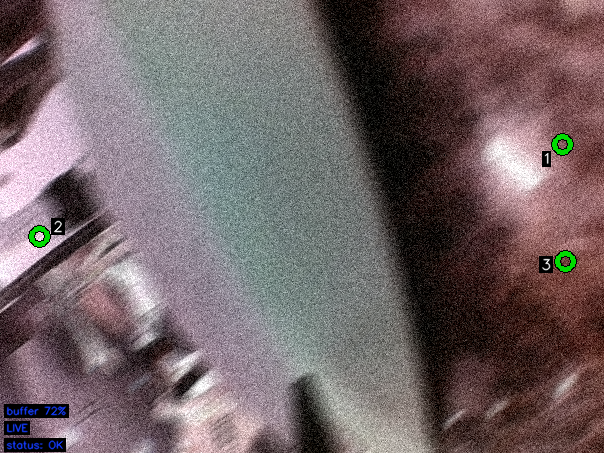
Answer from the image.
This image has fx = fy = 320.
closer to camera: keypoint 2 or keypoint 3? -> keypoint 3
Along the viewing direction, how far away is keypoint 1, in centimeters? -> 1.6
